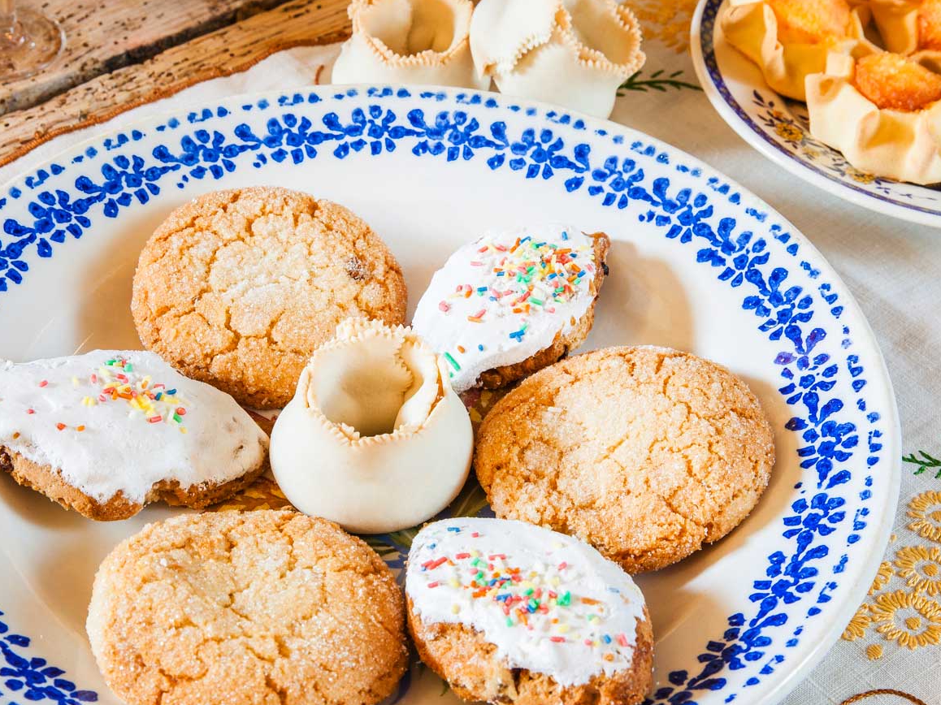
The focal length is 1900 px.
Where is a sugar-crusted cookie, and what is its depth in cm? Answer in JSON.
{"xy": [103, 433], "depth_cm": 50.8}
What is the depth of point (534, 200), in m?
0.61
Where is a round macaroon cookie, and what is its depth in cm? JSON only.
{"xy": [247, 622], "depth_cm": 47.3}
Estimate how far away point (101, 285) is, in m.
0.58
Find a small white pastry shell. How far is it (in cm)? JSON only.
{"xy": [373, 431], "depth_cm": 52.5}
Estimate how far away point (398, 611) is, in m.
0.48
